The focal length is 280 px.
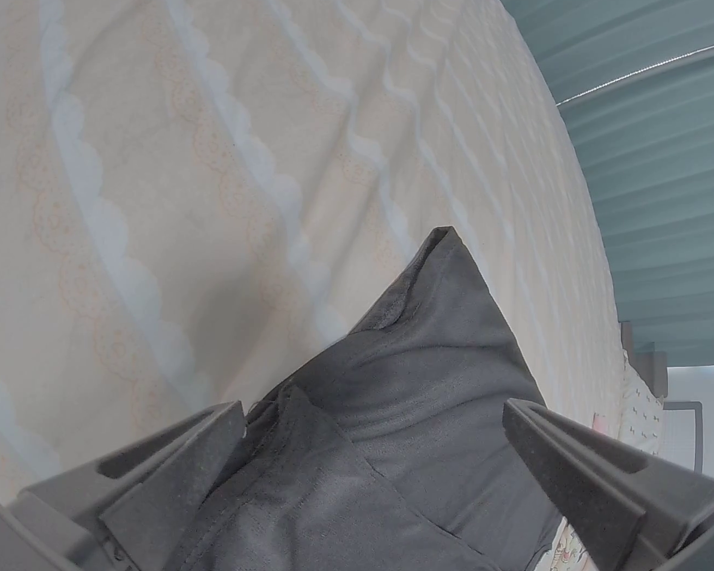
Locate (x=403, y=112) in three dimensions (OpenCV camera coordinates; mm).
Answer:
(37, -141, 206)

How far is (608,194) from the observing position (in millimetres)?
1024

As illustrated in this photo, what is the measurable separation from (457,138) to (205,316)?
0.899 feet

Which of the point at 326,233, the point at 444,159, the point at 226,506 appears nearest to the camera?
the point at 226,506

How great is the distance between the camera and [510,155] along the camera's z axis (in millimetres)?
340

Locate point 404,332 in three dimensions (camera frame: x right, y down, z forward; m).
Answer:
(0.029, 0.029, 0.171)

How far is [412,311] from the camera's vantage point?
0.178 m

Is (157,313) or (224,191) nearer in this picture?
(157,313)

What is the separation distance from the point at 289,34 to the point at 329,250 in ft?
0.531

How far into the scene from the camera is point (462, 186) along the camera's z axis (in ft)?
0.808

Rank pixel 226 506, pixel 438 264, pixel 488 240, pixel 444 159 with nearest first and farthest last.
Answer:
pixel 226 506 < pixel 438 264 < pixel 444 159 < pixel 488 240

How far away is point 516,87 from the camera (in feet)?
1.470

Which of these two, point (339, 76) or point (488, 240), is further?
point (488, 240)

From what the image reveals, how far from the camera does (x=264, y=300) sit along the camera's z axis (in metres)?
0.131

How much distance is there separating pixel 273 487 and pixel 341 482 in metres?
0.037

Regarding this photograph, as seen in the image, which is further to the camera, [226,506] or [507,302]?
[507,302]

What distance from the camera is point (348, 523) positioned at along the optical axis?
0.427 feet

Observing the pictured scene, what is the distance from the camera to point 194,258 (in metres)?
0.113

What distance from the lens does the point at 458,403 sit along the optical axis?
201mm

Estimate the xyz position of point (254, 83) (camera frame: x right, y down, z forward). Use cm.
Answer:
(-6.1, -11.6, 13.7)

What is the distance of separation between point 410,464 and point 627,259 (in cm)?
168.2

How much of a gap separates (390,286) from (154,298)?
0.129 m

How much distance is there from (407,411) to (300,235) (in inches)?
4.91
